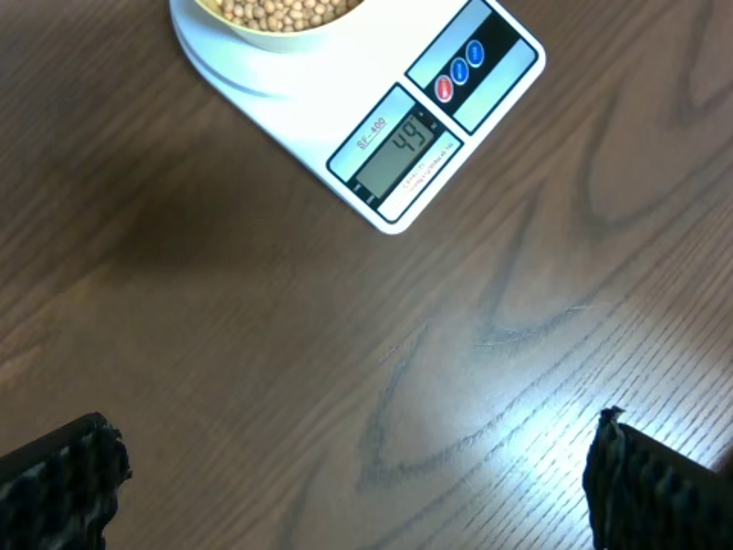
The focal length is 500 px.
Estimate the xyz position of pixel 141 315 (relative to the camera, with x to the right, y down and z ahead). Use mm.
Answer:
(-142, 26, 310)

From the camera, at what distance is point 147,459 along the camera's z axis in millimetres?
306

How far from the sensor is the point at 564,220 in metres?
0.316

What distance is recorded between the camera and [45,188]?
0.313 metres

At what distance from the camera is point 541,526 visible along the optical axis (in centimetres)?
30.7

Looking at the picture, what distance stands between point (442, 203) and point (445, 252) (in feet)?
0.102

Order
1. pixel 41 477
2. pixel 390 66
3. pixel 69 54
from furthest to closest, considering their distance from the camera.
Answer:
pixel 69 54, pixel 390 66, pixel 41 477

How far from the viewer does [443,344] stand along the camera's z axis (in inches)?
12.27

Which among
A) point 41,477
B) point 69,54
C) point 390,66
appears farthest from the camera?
point 69,54

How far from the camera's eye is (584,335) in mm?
313

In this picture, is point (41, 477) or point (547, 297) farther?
point (547, 297)

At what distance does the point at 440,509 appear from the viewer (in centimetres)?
30.7

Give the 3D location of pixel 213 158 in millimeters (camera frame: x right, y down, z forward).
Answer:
(-98, -75, 315)

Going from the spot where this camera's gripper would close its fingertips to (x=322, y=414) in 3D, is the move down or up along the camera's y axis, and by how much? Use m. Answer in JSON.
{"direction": "down", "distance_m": 0.053}

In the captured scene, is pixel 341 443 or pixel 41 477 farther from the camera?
pixel 341 443

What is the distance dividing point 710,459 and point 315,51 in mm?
346

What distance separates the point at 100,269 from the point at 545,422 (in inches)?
11.69

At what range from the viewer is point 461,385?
1.019ft

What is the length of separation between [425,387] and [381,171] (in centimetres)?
13.5

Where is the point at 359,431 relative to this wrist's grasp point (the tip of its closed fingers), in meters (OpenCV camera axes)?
(-0.002, 0.063, 0.213)

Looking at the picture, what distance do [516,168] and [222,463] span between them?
0.262m

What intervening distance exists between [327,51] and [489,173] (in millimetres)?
124

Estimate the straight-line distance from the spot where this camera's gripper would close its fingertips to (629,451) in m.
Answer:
0.050

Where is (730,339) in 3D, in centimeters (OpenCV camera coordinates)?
(23.0, 4.1, 31.5)

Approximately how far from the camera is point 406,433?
0.309m

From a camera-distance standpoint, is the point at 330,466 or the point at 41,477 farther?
the point at 330,466

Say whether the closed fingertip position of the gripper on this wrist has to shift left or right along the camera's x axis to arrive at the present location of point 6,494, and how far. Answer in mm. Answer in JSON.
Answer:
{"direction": "left", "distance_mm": 47}
